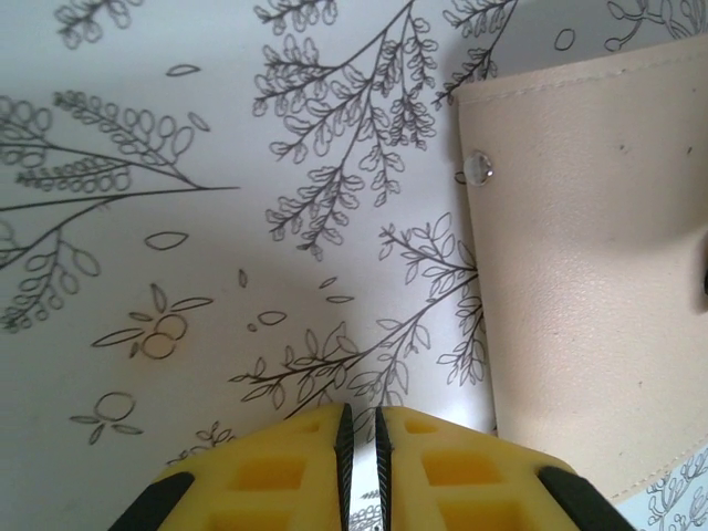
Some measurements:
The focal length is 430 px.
camera to the spot at pixel column 85, row 289 distance pls -> 6.9cm
Camera-to-spot at pixel column 290, row 199 range? -> 7.9cm
Tell me how far it is between the spot at pixel column 289, row 110 and the spot at pixel column 517, row 333. -> 6.4cm
